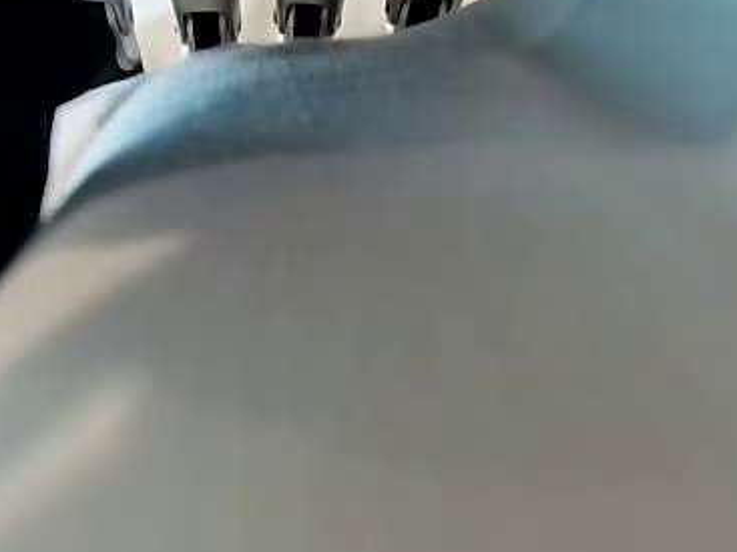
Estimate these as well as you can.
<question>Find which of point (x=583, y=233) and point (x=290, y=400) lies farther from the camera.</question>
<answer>point (x=583, y=233)</answer>
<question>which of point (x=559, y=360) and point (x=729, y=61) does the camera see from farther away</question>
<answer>point (x=729, y=61)</answer>
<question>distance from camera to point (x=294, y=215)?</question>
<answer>~0.081 m</answer>
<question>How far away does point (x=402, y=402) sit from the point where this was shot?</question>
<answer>~0.070 m</answer>
